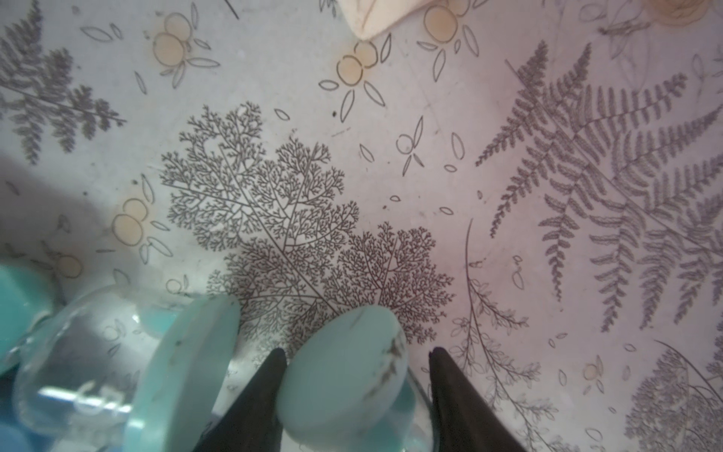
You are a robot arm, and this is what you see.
What's the depth of the point at x=540, y=429 in this frame (mm)? Roughly is fine. Number only.
121
please estimate depth for the point at x=597, y=374
(in mm) Roughly is fine. Number only.
120
So is the point at x=67, y=359 further from the camera than 60 mm, would you say?
yes
Quick one: depth of the point at x=460, y=116 (mm)? Roughly is fine. Number only.
98
Let me know whether the point at x=373, y=123 is farther from the camera than 200 mm.
no
Is the camera more than 200 mm away from the point at x=385, y=366?
no
distance from camera to the point at x=479, y=165 (mm)? Roughly is fine. Number only.
101
